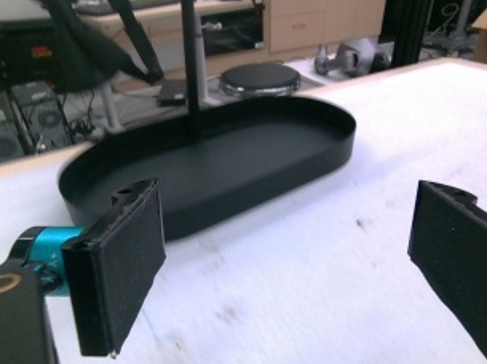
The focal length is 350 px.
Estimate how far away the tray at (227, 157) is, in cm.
33.3
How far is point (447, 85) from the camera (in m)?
0.557
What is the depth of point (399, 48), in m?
1.421
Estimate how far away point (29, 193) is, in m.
0.322
